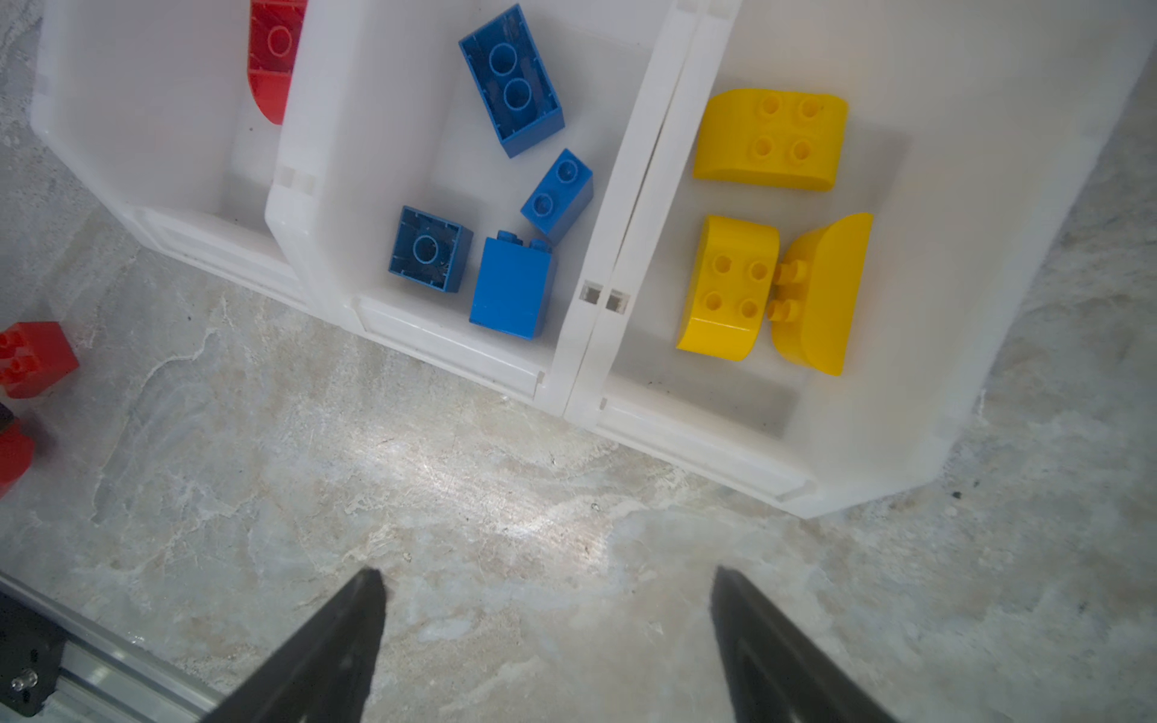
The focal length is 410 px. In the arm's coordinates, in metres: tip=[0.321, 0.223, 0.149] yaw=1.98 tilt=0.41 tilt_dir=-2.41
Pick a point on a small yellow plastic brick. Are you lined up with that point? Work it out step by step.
Small yellow plastic brick: pixel (729, 292)
Where the gripper would land: (580, 437)
Gap right in the picture ~ 0.070 m
Gap up in the picture ~ 0.072 m
Picture right, in the arm's axes = (cos(yaw), sin(yaw)) = (cos(1.98), sin(1.98)) = (-0.398, 0.917)
Picture up, in the arm's axes = (-sin(yaw), cos(yaw)) = (-0.917, -0.398)
Move = gap right * picture right + gap up * picture up = 0.070 * (-0.398, 0.917) + 0.072 * (-0.917, -0.398) = (-0.094, 0.036) m
Target = tip + move = (0.321, 0.223) + (-0.094, 0.036) = (0.227, 0.259) m
Distance to move = sqrt((-0.094)**2 + 0.036**2) = 0.101 m
Lined up (within 0.02 m)? 0.101 >= 0.02, so no
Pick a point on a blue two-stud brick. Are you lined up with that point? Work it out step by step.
Blue two-stud brick: pixel (564, 191)
Where the gripper would land: (580, 437)
Gap right in the picture ~ -0.005 m
Gap up in the picture ~ 0.112 m
Picture right, in the arm's axes = (cos(yaw), sin(yaw)) = (cos(1.98), sin(1.98)) = (-0.398, 0.917)
Picture up, in the arm's axes = (-sin(yaw), cos(yaw)) = (-0.917, -0.398)
Move = gap right * picture right + gap up * picture up = -0.005 * (-0.398, 0.917) + 0.112 * (-0.917, -0.398) = (-0.101, -0.049) m
Target = tip + move = (0.321, 0.223) + (-0.101, -0.049) = (0.220, 0.174) m
Distance to move = sqrt((-0.101)**2 + (-0.049)**2) = 0.112 m
Lined up (within 0.02 m)? 0.112 >= 0.02, so no
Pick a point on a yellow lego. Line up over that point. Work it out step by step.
Yellow lego: pixel (821, 269)
Where the gripper would land: (580, 437)
Gap right in the picture ~ 0.103 m
Gap up in the picture ~ 0.080 m
Picture right, in the arm's axes = (cos(yaw), sin(yaw)) = (cos(1.98), sin(1.98)) = (-0.398, 0.917)
Picture up, in the arm's axes = (-sin(yaw), cos(yaw)) = (-0.917, -0.398)
Move = gap right * picture right + gap up * picture up = 0.103 * (-0.398, 0.917) + 0.080 * (-0.917, -0.398) = (-0.114, 0.063) m
Target = tip + move = (0.321, 0.223) + (-0.114, 0.063) = (0.207, 0.286) m
Distance to move = sqrt((-0.114)**2 + 0.063**2) = 0.130 m
Already lined up (within 0.02 m)? 0.130 >= 0.02, so no
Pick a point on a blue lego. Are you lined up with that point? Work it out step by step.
Blue lego: pixel (500, 51)
Where the gripper would land: (580, 437)
Gap right in the picture ~ -0.035 m
Gap up in the picture ~ 0.178 m
Picture right, in the arm's axes = (cos(yaw), sin(yaw)) = (cos(1.98), sin(1.98)) = (-0.398, 0.917)
Picture up, in the arm's axes = (-sin(yaw), cos(yaw)) = (-0.917, -0.398)
Move = gap right * picture right + gap up * picture up = -0.035 * (-0.398, 0.917) + 0.178 * (-0.917, -0.398) = (-0.149, -0.103) m
Target = tip + move = (0.321, 0.223) + (-0.149, -0.103) = (0.172, 0.120) m
Distance to move = sqrt((-0.149)**2 + (-0.103)**2) = 0.181 m
Lined up (within 0.02 m)? 0.181 >= 0.02, so no
